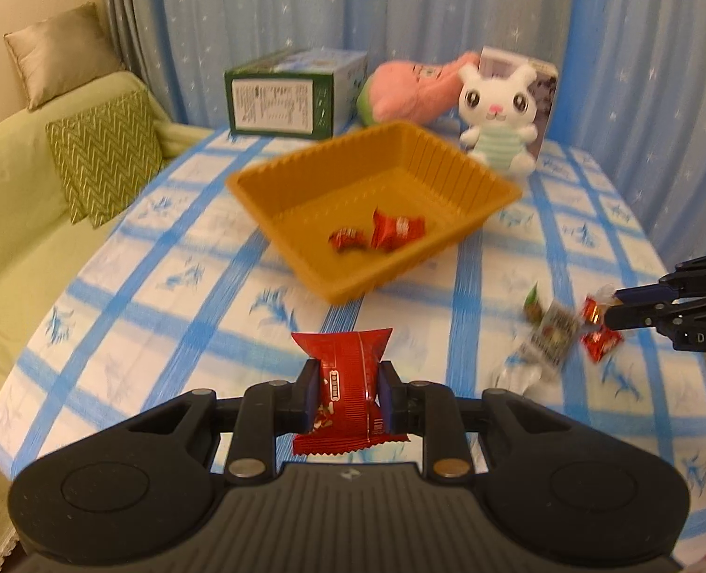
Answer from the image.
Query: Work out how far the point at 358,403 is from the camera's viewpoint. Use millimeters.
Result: 132 mm.
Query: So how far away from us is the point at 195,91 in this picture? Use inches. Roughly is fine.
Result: 43 in.
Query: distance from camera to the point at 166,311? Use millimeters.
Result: 318 mm.
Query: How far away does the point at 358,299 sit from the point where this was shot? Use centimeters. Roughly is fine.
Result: 34 cm.
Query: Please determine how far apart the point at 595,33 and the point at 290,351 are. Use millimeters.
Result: 855 mm.
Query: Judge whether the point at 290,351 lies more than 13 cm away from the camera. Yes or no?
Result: Yes.
